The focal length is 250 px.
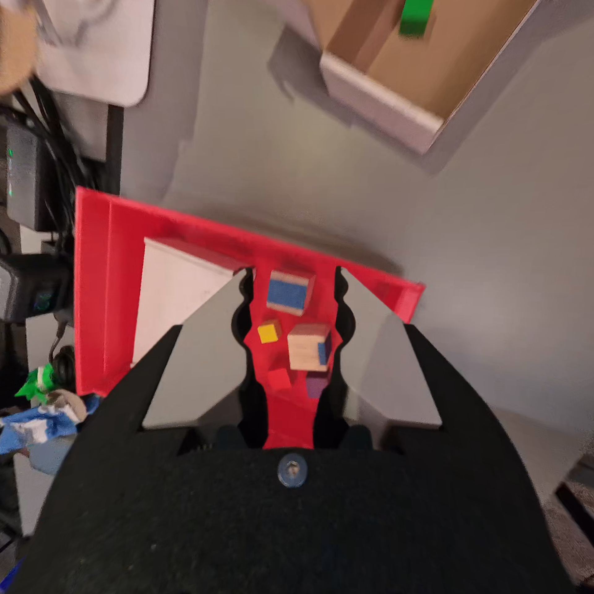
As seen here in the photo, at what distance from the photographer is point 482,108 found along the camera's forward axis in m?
0.209

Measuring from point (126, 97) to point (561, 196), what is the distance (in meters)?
0.445

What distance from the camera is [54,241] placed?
0.344 metres

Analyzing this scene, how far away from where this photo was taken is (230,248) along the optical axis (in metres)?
0.293

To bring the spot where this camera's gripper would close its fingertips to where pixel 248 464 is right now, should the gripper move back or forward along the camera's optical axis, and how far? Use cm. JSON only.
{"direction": "back", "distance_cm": 10.2}

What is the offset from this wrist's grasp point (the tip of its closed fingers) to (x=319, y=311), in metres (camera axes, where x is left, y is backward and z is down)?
(-0.026, -0.130, 0.030)

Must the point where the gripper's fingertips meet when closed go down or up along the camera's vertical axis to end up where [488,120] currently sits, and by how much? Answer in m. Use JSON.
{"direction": "up", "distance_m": 0.134}

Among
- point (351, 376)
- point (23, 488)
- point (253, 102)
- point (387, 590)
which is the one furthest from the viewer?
point (23, 488)

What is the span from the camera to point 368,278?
0.260 m

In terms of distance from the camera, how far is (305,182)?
0.849 ft

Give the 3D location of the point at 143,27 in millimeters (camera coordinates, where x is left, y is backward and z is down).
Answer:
(161, -262, -283)

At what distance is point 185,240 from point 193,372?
0.879 ft

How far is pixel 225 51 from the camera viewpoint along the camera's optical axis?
251 millimetres

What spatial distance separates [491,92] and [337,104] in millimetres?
127

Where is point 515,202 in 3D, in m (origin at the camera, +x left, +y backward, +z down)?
(-0.190, -0.217, -0.082)

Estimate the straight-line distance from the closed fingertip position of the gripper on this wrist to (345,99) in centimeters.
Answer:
18.1

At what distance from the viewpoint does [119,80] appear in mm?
282

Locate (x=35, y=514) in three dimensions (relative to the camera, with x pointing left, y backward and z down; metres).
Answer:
(0.546, -0.521, 0.454)

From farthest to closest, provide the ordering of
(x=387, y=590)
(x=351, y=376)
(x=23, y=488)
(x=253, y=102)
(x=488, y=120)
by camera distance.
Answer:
(x=23, y=488) > (x=253, y=102) > (x=488, y=120) > (x=351, y=376) > (x=387, y=590)

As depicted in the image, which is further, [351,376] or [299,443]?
[299,443]

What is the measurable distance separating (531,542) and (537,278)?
0.259 meters

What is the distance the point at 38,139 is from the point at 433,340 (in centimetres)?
51.5

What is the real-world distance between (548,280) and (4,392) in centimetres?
186.6

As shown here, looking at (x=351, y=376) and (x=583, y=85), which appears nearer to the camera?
(x=351, y=376)

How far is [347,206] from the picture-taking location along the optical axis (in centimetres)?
25.3

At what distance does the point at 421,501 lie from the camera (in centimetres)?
4.6
